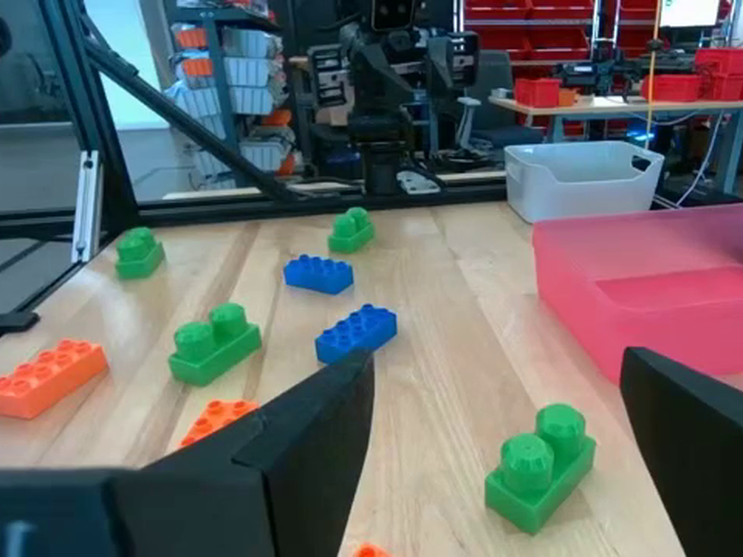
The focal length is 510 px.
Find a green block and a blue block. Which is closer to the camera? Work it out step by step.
Green block: pixel (548, 457), depth ≈ 23.9 cm
Blue block: pixel (362, 331), depth ≈ 37.7 cm
Depths: 23.9 < 37.7
Closer to the camera: green block
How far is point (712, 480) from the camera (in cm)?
7.6
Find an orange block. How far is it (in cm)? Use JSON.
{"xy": [22, 393], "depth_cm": 31.7}
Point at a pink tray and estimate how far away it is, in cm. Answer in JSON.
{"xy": [731, 287], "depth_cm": 47.6}
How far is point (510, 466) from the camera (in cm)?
23.9
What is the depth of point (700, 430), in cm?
7.8
